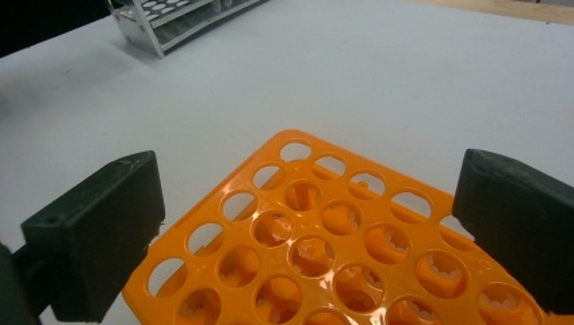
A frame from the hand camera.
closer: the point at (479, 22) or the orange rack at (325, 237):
The orange rack at (325, 237)
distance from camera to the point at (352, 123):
25 cm
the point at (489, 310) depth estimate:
11 cm
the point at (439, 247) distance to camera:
12 cm
